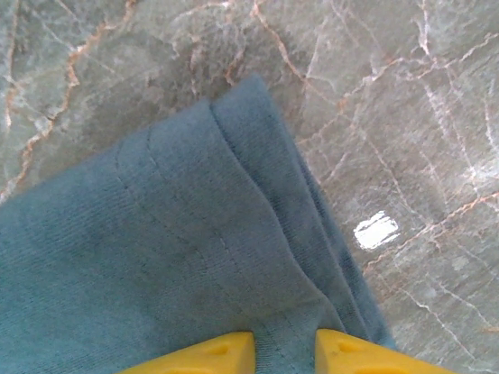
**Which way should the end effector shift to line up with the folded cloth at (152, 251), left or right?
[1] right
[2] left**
2

